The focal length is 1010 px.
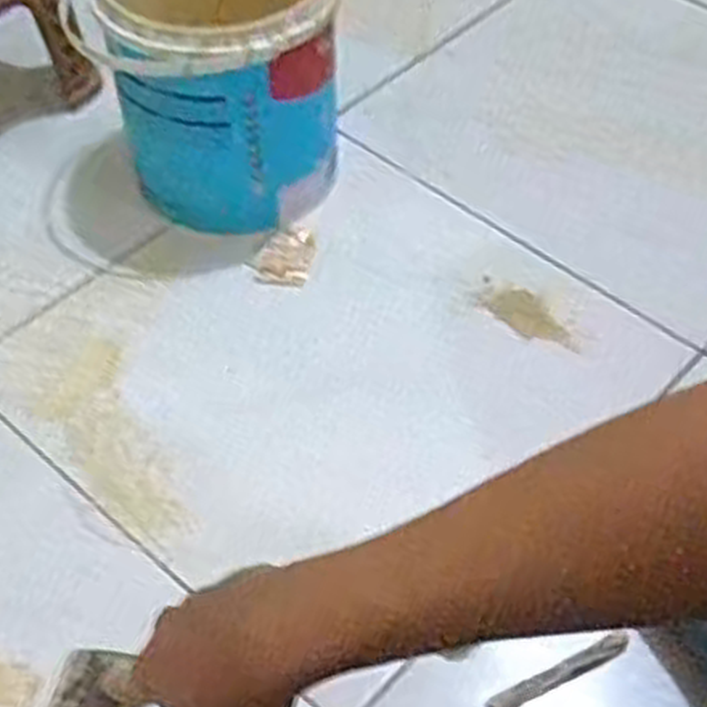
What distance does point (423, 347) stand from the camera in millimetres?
784

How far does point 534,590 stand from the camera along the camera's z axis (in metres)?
0.401

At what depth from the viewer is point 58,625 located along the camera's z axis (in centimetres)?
62.7

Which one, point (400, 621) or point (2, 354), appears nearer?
point (400, 621)

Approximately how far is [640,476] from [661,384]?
0.394 metres

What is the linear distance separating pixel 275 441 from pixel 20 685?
23.9 cm

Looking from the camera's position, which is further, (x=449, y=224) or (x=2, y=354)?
(x=449, y=224)

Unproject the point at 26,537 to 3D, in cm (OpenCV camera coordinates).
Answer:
(-21.9, 12.3, 67.0)

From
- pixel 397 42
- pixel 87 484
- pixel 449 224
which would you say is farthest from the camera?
pixel 397 42

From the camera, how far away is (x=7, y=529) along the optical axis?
675 mm

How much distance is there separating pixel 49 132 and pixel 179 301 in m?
0.229

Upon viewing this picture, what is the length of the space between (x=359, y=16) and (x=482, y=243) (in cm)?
65.9

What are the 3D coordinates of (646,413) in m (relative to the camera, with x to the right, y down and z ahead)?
(0.114, 0.024, 0.390)

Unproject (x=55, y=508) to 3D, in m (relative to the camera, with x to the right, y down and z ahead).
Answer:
(-0.203, 0.106, 0.684)

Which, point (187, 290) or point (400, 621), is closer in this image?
point (400, 621)

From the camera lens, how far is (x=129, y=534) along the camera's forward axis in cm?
67.3

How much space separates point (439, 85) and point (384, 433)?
392 mm

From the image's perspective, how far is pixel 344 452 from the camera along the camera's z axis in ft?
2.386

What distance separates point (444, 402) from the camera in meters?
0.756

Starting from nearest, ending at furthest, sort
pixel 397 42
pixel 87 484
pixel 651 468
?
pixel 651 468 < pixel 87 484 < pixel 397 42

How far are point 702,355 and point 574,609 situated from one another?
1.415 feet

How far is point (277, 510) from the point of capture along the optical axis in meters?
0.688

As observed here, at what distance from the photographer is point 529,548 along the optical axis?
404 mm
